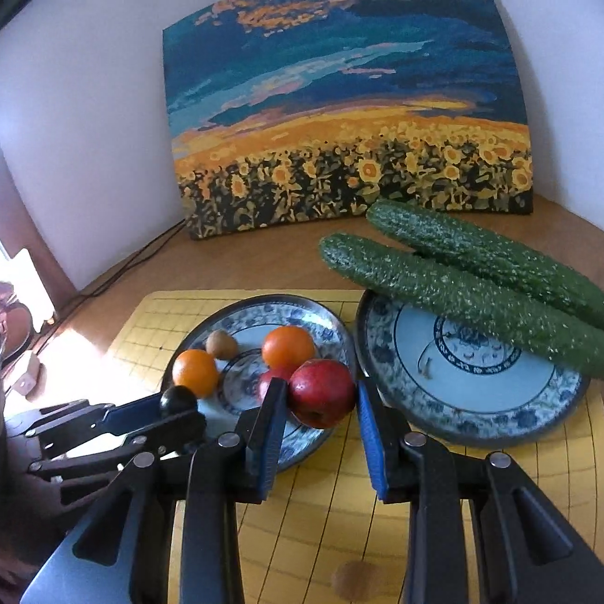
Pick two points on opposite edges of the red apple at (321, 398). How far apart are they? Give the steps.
True size ≈ 3.1 cm
Endpoints: (321, 358), (321, 429)
Size in the image = 429 − 358 = 71 px
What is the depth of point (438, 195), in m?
0.31
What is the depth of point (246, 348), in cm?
21.6
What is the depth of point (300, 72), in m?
0.26
